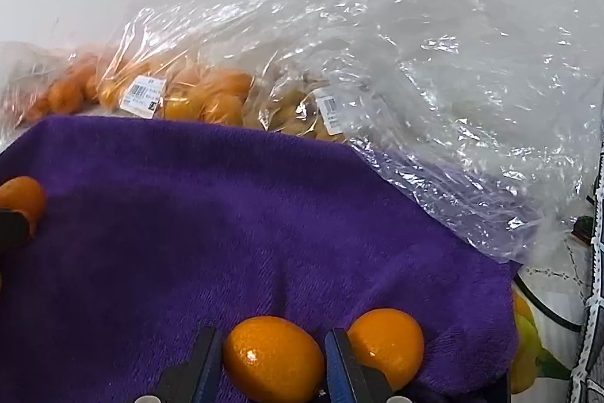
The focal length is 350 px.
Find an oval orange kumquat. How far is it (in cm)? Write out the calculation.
Pixel: (273, 361)
Opposite edges: (226, 339), (319, 385)
Size in pixels = √((319 - 226)² + (385 - 339)²) = 104 px
Real size ≈ 3.5 cm
Distance from the camera = focal length · real size / size in pixels = 350 · 3.5 / 104 = 11.8 cm
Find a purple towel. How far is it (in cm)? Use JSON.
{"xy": [163, 224], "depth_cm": 19.6}
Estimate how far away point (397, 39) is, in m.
0.193
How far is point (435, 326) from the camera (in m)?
0.137
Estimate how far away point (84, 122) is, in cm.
22.9
